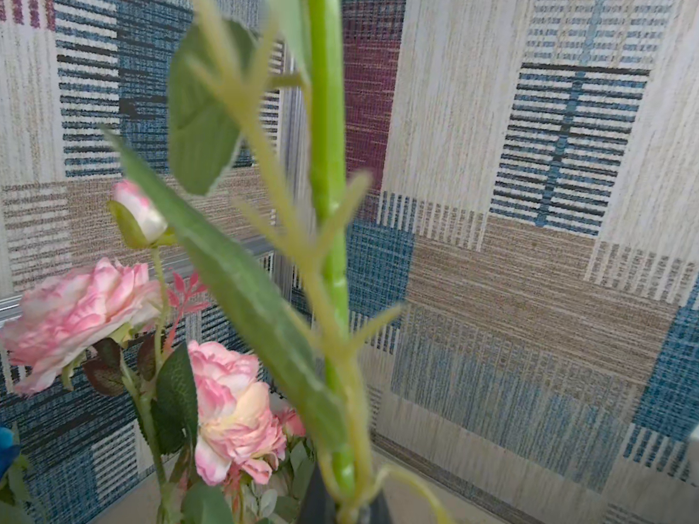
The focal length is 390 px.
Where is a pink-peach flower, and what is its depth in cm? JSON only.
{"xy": [88, 302], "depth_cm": 18.1}
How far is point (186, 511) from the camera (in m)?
0.216
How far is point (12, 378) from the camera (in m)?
0.505
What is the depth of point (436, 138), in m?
0.670
